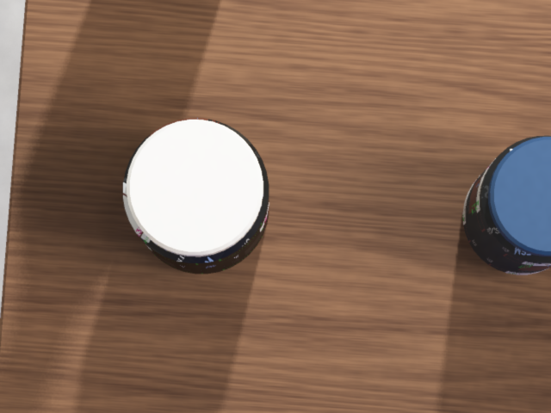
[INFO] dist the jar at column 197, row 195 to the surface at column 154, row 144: 4 centimeters
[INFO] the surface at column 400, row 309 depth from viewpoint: 131 centimeters
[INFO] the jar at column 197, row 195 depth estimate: 119 centimeters
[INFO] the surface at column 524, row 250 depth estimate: 118 centimeters
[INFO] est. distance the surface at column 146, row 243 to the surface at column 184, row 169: 5 centimeters
